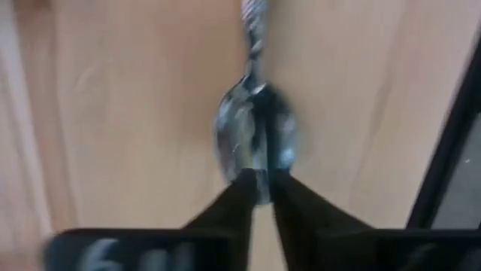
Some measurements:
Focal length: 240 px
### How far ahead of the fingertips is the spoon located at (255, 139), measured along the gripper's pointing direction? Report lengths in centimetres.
1.8 cm.

